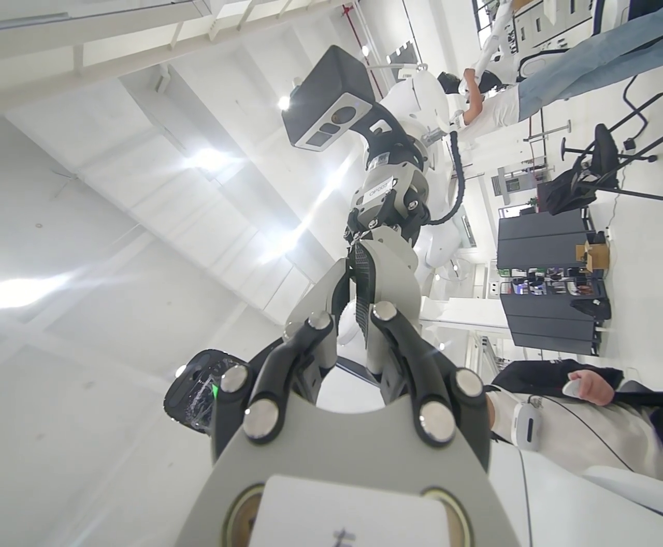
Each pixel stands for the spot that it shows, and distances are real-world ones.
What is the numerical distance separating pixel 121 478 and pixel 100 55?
5822 millimetres

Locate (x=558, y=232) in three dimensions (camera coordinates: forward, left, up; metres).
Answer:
(4.022, -3.600, 0.408)

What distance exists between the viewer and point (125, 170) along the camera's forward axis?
3.46 metres

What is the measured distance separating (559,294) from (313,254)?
4700 millimetres

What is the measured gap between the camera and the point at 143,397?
353.5 cm

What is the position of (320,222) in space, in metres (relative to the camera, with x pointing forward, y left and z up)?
(5.216, 0.692, 0.747)

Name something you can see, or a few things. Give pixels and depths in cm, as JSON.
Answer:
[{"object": "office chair", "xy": [604, 151], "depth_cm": 174.4}]

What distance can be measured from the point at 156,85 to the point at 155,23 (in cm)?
80.0

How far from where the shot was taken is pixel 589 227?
12.583ft

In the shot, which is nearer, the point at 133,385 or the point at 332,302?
the point at 332,302

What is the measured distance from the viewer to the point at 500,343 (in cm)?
565.9

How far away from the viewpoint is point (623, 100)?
213.1 centimetres

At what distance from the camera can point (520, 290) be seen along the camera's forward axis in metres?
4.56

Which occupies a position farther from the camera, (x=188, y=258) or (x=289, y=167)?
(x=289, y=167)

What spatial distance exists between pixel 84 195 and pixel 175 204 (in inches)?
40.93

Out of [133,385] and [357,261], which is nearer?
[357,261]

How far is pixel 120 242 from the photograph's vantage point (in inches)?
139.21

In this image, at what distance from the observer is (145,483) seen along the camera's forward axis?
133.70 inches
